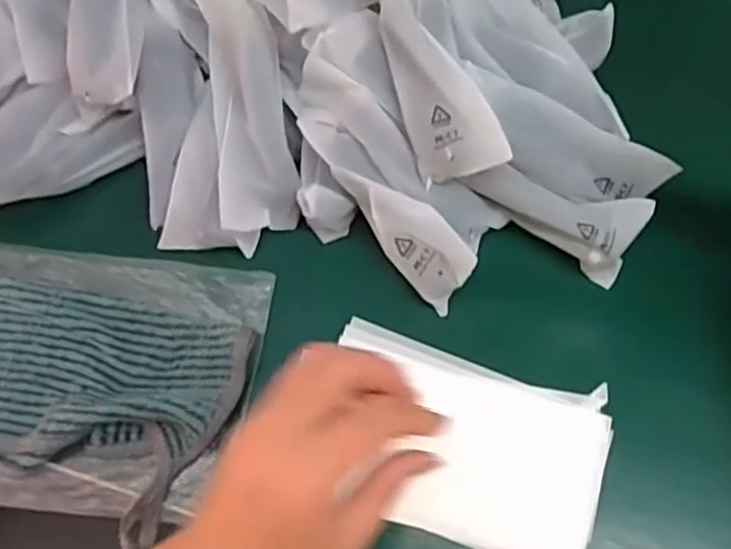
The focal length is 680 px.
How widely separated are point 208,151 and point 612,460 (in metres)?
0.362

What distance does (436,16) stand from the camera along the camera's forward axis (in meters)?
0.391

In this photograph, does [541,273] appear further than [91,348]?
Yes

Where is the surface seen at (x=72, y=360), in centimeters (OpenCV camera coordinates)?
(-16.8, 5.0, 41.6)

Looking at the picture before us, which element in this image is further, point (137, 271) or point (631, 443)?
point (631, 443)

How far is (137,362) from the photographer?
0.411m

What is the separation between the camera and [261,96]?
0.419m

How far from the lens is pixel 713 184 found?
49.1 cm

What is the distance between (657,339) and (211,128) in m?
0.358

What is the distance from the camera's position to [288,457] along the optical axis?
0.885 ft

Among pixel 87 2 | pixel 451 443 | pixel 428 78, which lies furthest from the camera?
pixel 87 2

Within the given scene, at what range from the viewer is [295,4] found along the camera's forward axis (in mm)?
382

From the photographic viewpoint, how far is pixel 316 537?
10.64 inches

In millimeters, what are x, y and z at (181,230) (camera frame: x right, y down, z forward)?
(-109, -27, 425)

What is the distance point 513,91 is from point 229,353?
23.0cm

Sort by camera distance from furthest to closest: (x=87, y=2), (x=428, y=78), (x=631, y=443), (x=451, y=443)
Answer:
(x=631, y=443)
(x=87, y=2)
(x=428, y=78)
(x=451, y=443)

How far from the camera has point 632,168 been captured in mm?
405

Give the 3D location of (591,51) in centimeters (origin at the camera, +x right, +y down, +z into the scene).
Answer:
(15.8, -15.6, 45.5)

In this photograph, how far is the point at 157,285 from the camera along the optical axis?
0.429 meters

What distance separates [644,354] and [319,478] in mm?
332

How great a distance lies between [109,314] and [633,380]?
37.2 cm

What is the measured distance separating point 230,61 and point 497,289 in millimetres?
266
